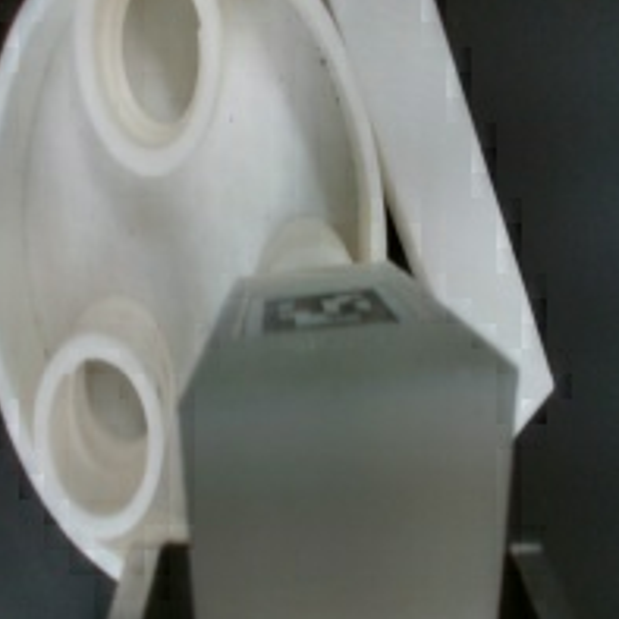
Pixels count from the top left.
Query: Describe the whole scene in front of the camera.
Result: A round, off-white piece with a raised rim and hollow cylindrical sockets fills the left side, and a flat white piece with straight edges lies beside it on a dark surface. A grey block-like part with a small black-and-white square marker on its sloped end covers the lower middle of the view. The image is slightly blurry.
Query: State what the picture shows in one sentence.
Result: A close-up view shows a grey block-shaped part with a square marker in front of a round white piece with hollow sockets and a flat white piece on a dark surface.
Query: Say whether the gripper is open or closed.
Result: It can't be told clearly from this view
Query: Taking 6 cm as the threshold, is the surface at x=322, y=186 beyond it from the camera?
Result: yes
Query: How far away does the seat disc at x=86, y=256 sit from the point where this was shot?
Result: That's 14.1 cm.
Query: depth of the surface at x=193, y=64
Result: The surface at x=193, y=64 sits about 13.6 cm away.
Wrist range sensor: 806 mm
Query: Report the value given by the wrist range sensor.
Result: 806 mm
